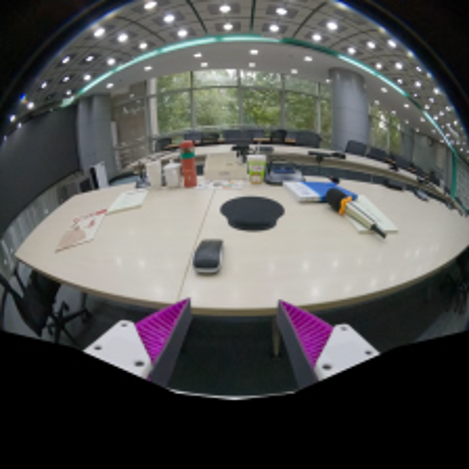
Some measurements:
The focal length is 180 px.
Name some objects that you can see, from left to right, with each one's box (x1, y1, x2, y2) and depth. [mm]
1. white paper: [107, 188, 149, 214]; 725 mm
2. white bottle: [147, 161, 161, 188]; 785 mm
3. black office chair: [155, 138, 172, 153]; 4401 mm
4. red bottle: [180, 140, 197, 188]; 742 mm
5. black office chair: [184, 132, 201, 142]; 4216 mm
6. black computer mouse: [193, 239, 222, 274]; 363 mm
7. black office chair: [201, 132, 220, 144]; 3039 mm
8. black round mouse pad: [220, 197, 285, 230]; 577 mm
9. green and white container: [247, 155, 266, 184]; 749 mm
10. black office chair: [270, 130, 287, 144]; 2932 mm
11. black office chair: [295, 132, 322, 149]; 3080 mm
12. blue folder: [302, 182, 358, 201]; 706 mm
13. black office chair: [345, 140, 366, 157]; 2894 mm
14. white paper: [345, 195, 398, 232]; 638 mm
15. black office chair: [366, 147, 387, 163]; 3146 mm

